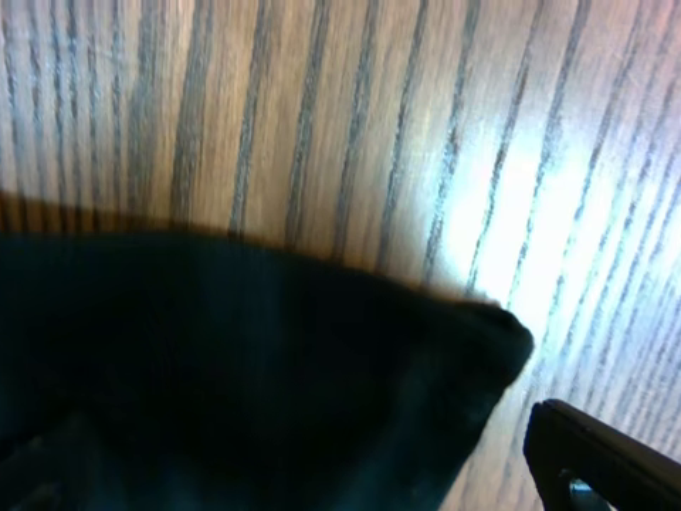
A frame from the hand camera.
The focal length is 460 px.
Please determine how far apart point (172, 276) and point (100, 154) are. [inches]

Around 1.0 in.

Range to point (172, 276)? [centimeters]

It's roughly 8.5 cm from the lens.

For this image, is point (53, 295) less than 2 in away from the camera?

nope

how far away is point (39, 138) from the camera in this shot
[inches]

3.0 in.

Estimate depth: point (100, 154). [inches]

Looks like 3.0 in.

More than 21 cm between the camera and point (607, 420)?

nope

